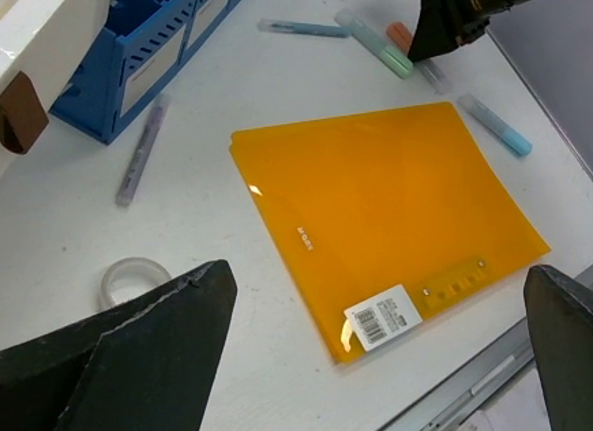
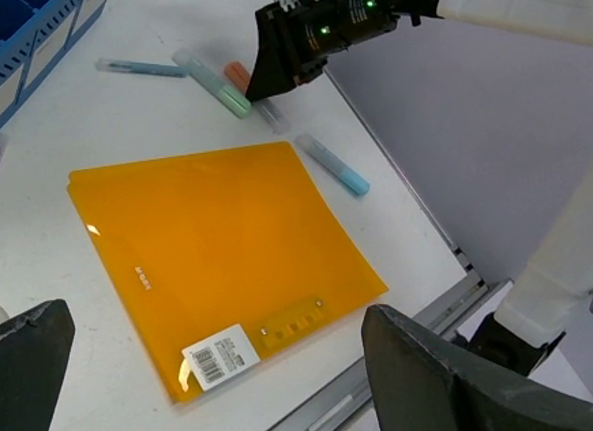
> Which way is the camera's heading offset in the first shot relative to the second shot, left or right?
Left
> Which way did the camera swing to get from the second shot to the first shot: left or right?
Left
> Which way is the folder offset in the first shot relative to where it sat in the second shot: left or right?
Right
